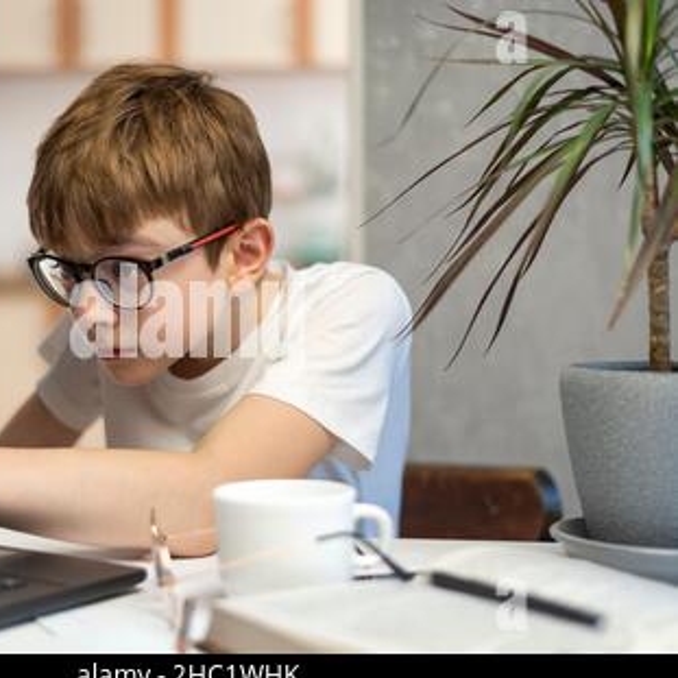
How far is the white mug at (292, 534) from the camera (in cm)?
146.0
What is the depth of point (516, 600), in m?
1.383
